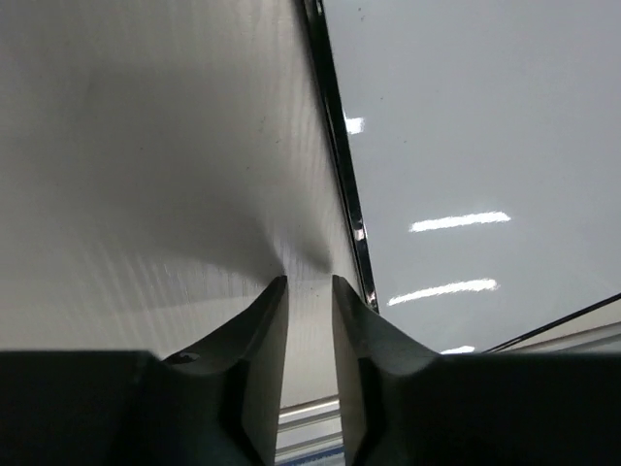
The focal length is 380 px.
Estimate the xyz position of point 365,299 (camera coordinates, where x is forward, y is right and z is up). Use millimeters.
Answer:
(166, 24, -25)

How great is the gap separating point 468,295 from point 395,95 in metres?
0.119

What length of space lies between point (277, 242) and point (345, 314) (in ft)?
0.149

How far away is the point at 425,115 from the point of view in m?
0.125

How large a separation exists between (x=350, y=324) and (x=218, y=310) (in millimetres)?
74

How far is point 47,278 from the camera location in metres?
0.123

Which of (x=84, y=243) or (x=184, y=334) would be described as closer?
(x=84, y=243)

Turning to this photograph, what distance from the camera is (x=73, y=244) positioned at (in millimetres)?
118

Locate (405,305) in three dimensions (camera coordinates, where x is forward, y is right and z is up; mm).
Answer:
(179, 46, -30)

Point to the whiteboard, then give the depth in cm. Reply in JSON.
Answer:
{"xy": [466, 146], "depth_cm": 13.8}

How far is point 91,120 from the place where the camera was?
98 mm

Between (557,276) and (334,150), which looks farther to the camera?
(557,276)

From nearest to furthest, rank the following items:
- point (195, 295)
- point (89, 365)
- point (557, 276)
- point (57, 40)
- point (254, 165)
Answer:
1. point (89, 365)
2. point (57, 40)
3. point (254, 165)
4. point (195, 295)
5. point (557, 276)

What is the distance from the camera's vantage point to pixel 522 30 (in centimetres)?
11.4

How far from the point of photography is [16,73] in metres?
0.087

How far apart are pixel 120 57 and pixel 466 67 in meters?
0.099

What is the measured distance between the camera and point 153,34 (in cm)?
9.0

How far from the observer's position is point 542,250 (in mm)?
186
